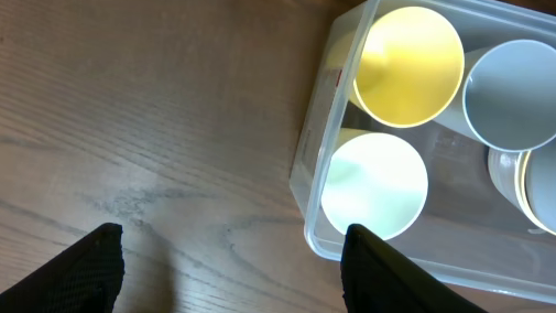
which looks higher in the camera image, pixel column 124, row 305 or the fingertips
In the camera image, the fingertips appear higher than pixel column 124, row 305.
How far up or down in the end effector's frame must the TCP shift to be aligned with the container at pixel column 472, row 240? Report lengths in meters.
It's 0.195 meters down in the gripper's frame.
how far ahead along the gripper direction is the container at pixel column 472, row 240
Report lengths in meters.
About 0.193 meters along the axis.
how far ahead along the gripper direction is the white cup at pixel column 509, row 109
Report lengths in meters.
About 0.176 meters along the axis.
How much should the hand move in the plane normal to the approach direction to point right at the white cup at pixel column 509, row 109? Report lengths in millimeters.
The gripper should go 216 millimeters to the right and 43 millimeters down.
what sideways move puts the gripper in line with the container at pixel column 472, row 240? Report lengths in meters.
Around 0.244 meters to the right.
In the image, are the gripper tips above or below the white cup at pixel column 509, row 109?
The gripper tips appear below the white cup at pixel column 509, row 109 in the image.
